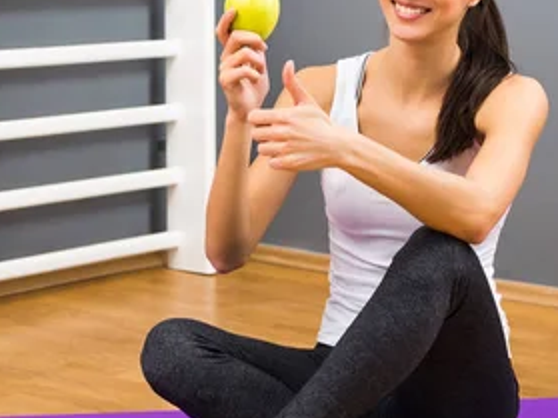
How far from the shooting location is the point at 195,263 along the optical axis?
3.73m

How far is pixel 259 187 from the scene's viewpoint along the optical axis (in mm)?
2180

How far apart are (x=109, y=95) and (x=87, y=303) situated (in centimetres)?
51

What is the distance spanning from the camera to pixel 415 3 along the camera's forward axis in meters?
2.07

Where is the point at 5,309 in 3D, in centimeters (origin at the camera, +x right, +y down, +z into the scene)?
(-56, 20, 335)

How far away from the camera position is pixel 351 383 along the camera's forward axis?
6.26ft

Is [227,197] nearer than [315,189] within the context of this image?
Yes

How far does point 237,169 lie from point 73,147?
1.55 meters

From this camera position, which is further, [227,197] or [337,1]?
[337,1]

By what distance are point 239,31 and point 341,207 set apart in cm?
30

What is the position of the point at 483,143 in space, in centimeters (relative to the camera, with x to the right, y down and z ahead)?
(26, -9, 211)

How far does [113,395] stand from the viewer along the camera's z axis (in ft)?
8.83

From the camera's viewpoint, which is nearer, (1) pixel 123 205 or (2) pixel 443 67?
(2) pixel 443 67

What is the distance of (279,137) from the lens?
187cm

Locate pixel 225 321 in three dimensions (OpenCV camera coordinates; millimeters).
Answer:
(-108, 223, 3255)

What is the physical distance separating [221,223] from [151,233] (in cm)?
172

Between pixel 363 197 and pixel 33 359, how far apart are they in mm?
1020

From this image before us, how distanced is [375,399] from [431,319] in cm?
12

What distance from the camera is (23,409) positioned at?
2615 millimetres

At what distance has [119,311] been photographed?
131 inches

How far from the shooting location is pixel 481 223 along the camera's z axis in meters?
1.93
